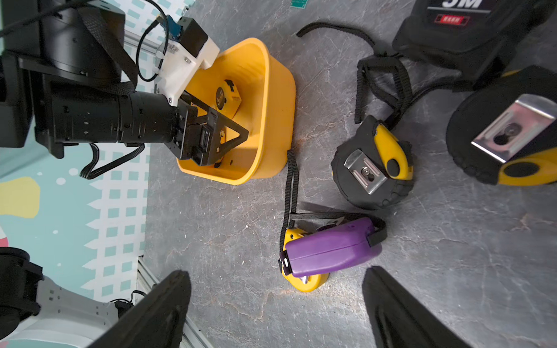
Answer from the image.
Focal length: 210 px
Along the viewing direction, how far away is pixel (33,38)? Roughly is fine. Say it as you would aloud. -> sixteen centimetres
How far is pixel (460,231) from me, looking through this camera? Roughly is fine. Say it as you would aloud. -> sixteen centimetres
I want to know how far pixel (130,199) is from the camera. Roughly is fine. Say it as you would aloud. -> seventy-five centimetres
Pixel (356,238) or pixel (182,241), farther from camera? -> pixel (182,241)
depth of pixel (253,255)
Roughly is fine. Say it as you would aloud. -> thirty-two centimetres
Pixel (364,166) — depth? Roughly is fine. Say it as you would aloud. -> seventeen centimetres
